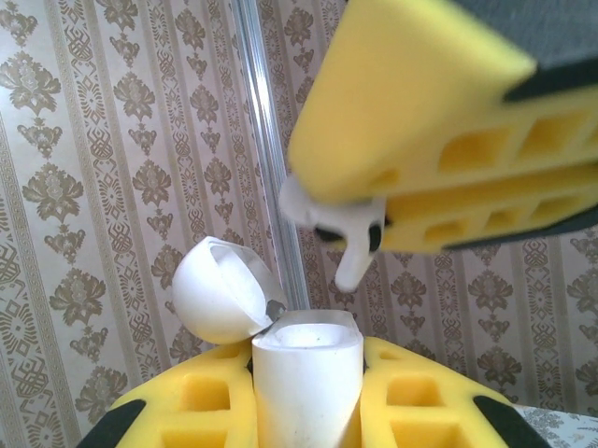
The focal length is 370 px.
Q1. What's the distance from my viewpoint to the spot at (173, 364)?
A1. 57.3 cm

Q2. please estimate depth for the lid at (220, 291)
A2. 6.1 cm

Q3. Which one is closer to the lens, the spot at (106, 354) or the white charging case at (306, 378), in this image?
A3. the white charging case at (306, 378)

Q4. How far back from the lens is the spot at (21, 124)?
A4. 43.0 cm

Q5. Which of the spot at (289, 67) and the spot at (120, 24) is at the greater distance from the camera?
A5. the spot at (289, 67)

Q6. Can you estimate how far the lid at (220, 291) is from the white charging case at (306, 378)?
A6. 2.0 cm

Q7. From this vantage point, how far off is the spot at (17, 408)?
A7. 40.5 cm

Q8. Can you tell how far the spot at (25, 259) is from the camera?
A8. 42.3 cm

